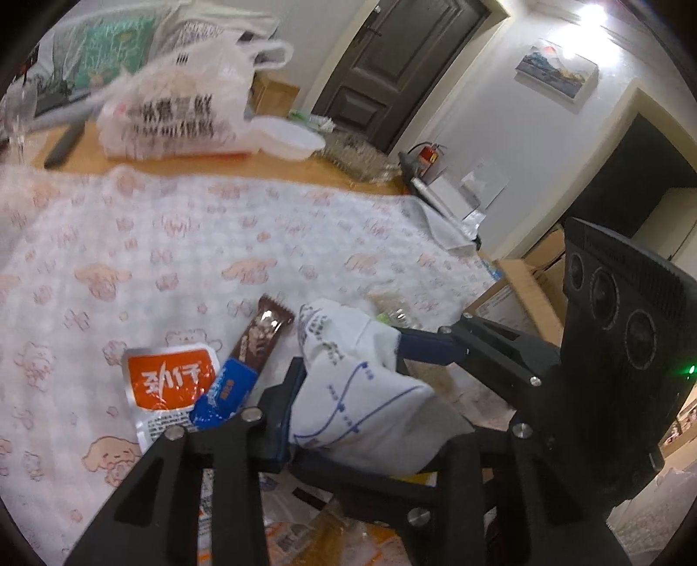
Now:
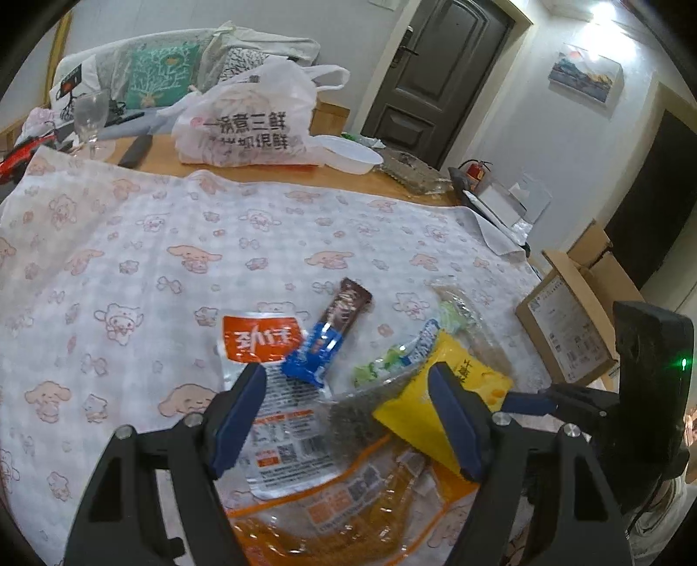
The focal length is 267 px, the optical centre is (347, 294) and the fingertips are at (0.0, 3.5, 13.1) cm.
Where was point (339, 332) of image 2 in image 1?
[252, 368]
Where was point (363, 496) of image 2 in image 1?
[294, 545]
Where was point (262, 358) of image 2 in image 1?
[170, 404]
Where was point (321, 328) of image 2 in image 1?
[232, 366]
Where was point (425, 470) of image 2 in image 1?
[353, 517]
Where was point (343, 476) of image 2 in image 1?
[268, 530]
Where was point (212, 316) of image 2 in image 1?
[120, 353]
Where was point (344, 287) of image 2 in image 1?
[262, 308]
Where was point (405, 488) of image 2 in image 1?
[336, 534]
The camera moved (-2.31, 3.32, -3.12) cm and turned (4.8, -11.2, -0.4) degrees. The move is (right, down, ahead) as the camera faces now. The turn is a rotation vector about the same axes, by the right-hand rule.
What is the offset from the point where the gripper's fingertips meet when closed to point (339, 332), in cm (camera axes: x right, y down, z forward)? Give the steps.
Match in image 1: (252, 368)
Lens distortion: too large to triangulate
Estimated depth ~ 19.5 cm
Right of the camera = (x - centre x) * depth / focal length = (339 - 347) * 19.5 / 267 = -0.6 cm
Down from the camera = (y - centre y) * depth / focal length = (332 - 294) * 19.5 / 267 = 2.8 cm
From the fingertips = (right, down, depth) - fingertips = (-0.6, 2.8, 19.5) - (0.0, 3.5, 13.1) = (-0.6, -0.7, 6.4) cm
Would closing now pinch that exact spot? no
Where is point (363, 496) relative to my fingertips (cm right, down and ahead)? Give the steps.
Match in image 1: (294, 545)
Lens distortion: too large to triangulate
Estimated depth ~ 12.1 cm
Right of the camera ~ 0.9 cm
Down from the camera ~ 11.5 cm
From the fingertips = (right, down, depth) - fingertips = (0.9, 11.5, 12.1) - (0.0, 3.5, 13.1) = (0.9, 8.0, -1.0) cm
Would closing now pinch that exact spot? no
